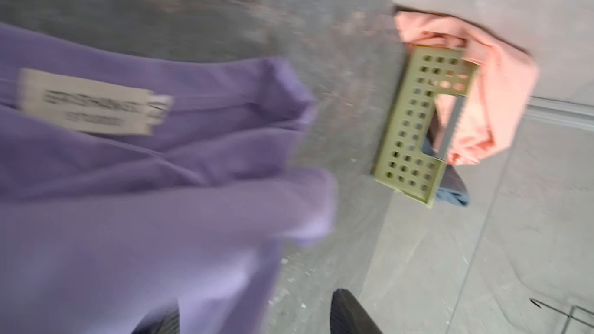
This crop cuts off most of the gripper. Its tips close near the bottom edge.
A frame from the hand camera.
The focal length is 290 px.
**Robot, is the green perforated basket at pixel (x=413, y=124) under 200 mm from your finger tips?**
No.

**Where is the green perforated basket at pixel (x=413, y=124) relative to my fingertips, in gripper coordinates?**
Right: 220 mm, then down: 67 mm, then forward: 304 mm.

